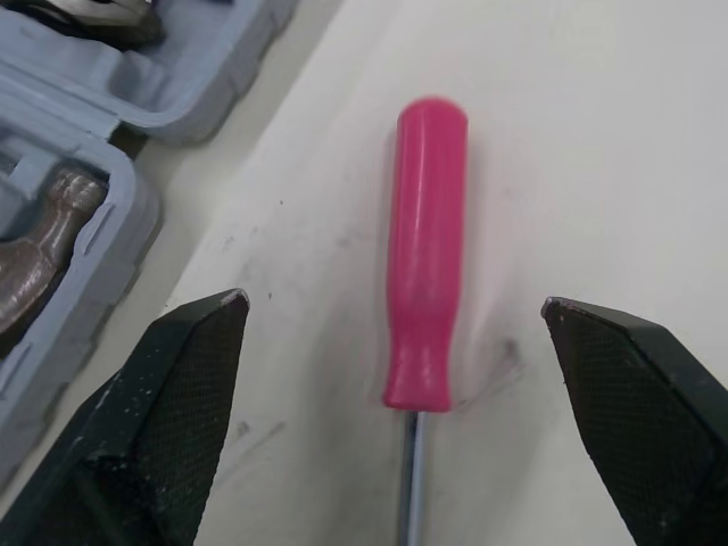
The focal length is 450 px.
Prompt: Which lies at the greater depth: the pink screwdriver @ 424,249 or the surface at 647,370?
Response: the pink screwdriver @ 424,249

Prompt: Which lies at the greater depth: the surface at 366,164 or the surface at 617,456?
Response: the surface at 366,164

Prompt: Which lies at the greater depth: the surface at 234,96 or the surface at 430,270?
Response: the surface at 234,96

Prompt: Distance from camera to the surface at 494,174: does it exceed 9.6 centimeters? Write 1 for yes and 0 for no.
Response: 1

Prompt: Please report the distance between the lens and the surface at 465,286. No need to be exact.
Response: 13 centimeters

